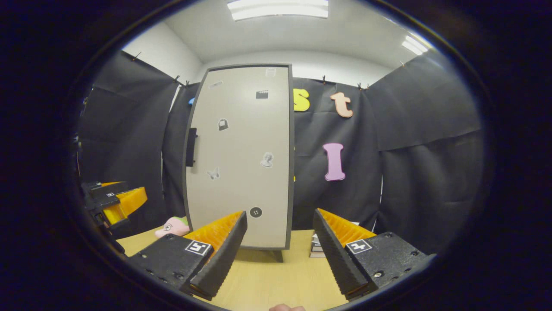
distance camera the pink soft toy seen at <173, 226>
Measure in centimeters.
Its depth is about 51.1 cm.
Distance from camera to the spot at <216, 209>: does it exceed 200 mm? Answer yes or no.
yes
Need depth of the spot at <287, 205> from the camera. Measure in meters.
It's 0.408 m away.
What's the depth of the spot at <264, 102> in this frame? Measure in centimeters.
About 44.5 cm from the camera.
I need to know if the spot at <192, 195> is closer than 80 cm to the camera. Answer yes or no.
yes
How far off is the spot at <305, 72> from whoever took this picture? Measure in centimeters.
I'd estimate 117.5 cm.
